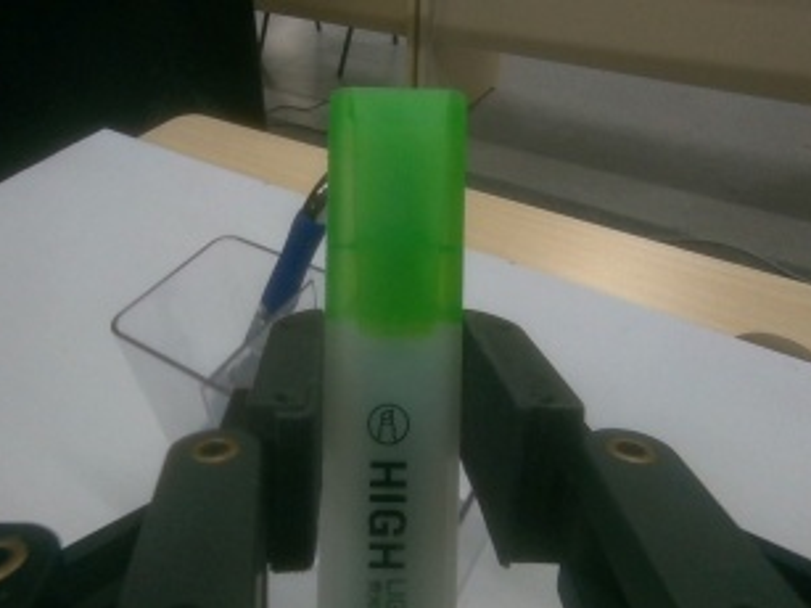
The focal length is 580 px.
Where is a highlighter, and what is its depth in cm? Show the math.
Pixel: (397, 125)
Edges: (326, 360), (458, 363)
Size in pixels = sqrt((458 - 326)^2 + (363 - 360)^2) = 132 px
True size: about 1.9 cm
Depth = focal length * true size / size in pixels = 580 * 1.9 / 132 = 8.3 cm
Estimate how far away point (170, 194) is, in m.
0.443
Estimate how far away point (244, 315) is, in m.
0.245
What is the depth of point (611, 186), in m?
1.636
